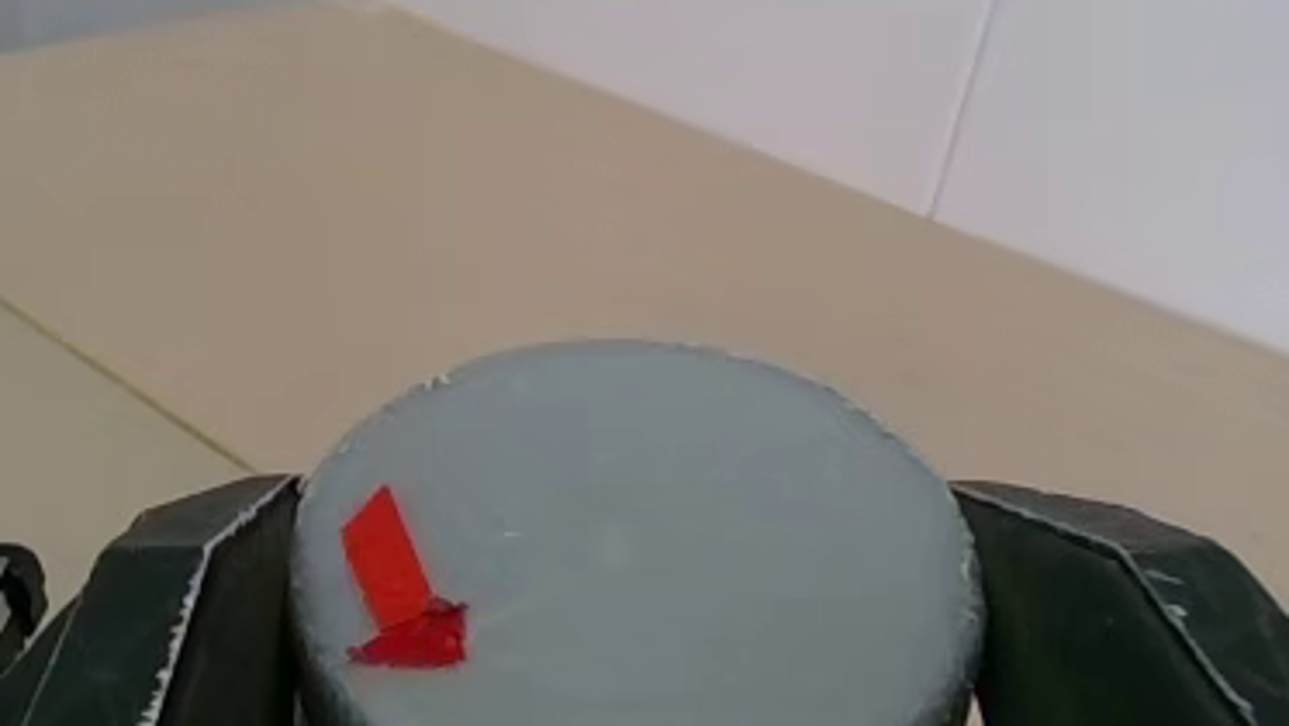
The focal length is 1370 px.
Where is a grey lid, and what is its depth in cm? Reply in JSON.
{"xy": [713, 572], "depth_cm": 8.7}
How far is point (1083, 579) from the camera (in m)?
0.078
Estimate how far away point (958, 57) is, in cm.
66.6
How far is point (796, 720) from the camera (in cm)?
7.8
